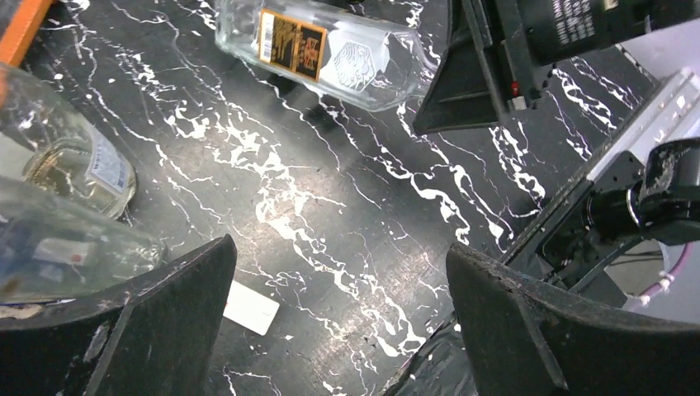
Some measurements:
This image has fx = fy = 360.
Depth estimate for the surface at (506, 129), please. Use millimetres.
The depth is 438 millimetres.

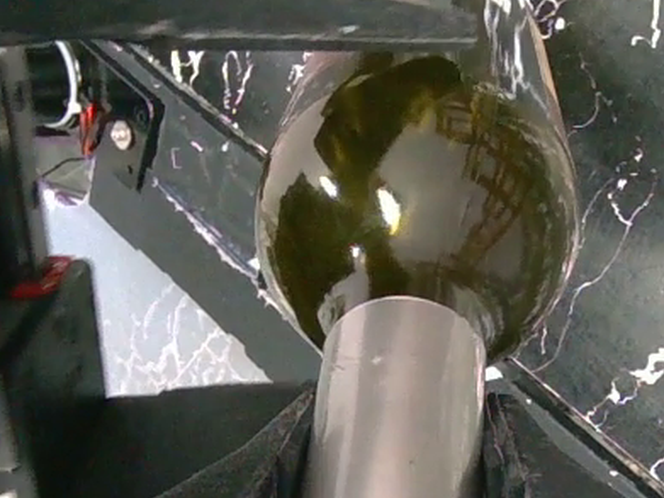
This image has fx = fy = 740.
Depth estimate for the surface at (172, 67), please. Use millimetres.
The depth is 498 millimetres.

